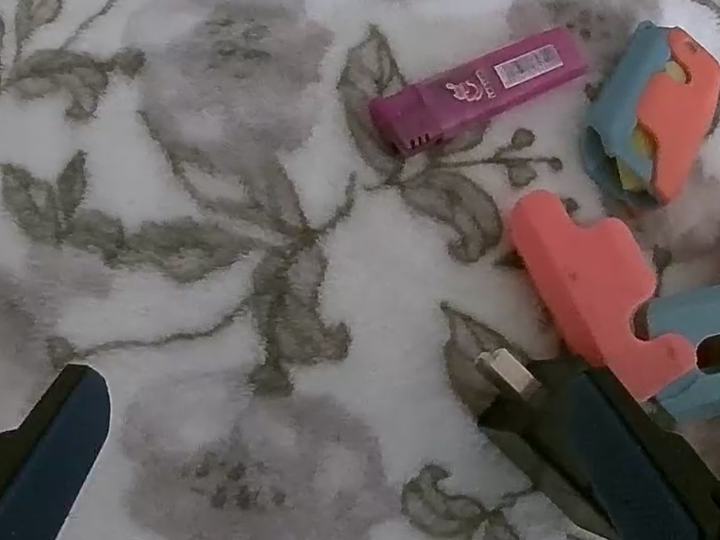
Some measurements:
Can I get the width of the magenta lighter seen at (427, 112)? Roughly 19 mm
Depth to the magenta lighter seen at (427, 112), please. Roughly 171 mm
